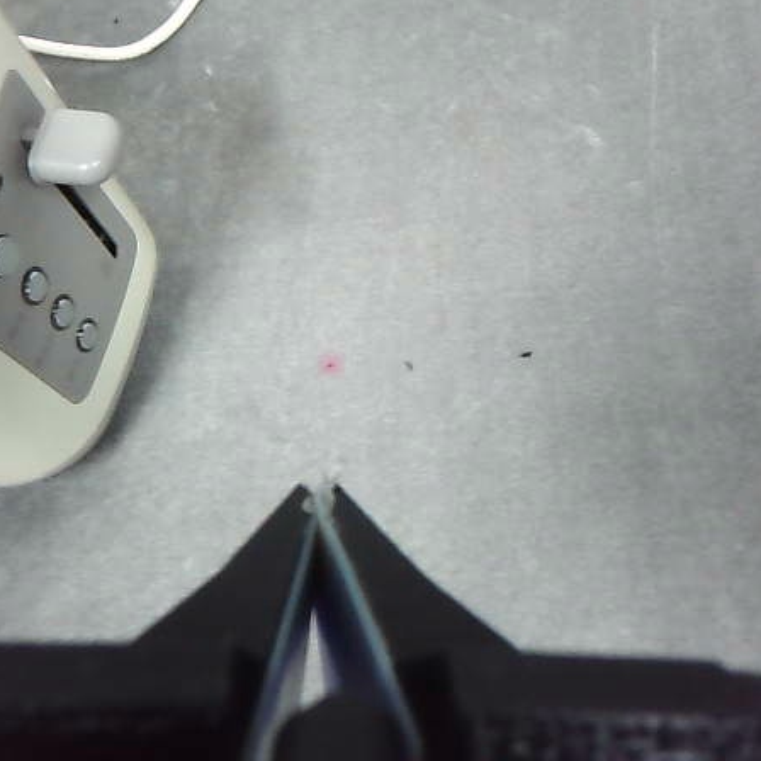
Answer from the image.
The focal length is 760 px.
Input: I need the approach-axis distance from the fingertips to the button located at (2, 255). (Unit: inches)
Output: Around 5.2 in to go.
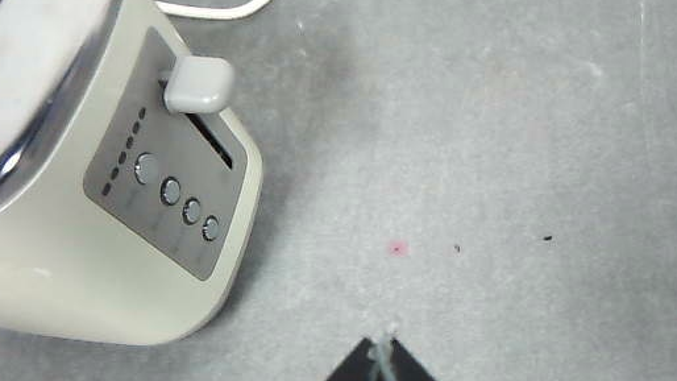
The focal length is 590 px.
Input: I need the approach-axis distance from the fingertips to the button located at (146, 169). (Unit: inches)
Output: Around 5.4 in to go.
